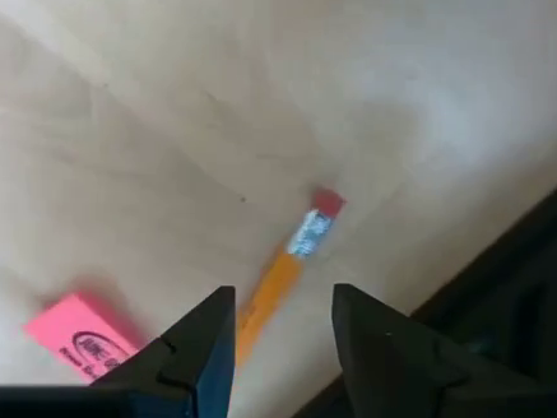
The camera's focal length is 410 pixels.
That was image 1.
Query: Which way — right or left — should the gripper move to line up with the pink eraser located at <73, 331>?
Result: Left.
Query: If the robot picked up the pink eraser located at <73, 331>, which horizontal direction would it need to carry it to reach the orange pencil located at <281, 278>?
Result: Right.
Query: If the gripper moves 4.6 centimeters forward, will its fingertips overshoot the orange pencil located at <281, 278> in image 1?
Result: Yes.
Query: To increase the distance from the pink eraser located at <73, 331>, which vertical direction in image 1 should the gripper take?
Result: Up.
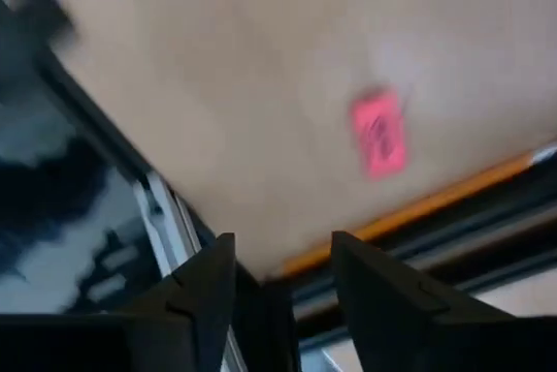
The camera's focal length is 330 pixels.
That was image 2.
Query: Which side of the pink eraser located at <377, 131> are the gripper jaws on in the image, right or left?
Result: Left.
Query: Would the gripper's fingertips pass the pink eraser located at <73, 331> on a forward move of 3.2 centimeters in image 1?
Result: Yes.
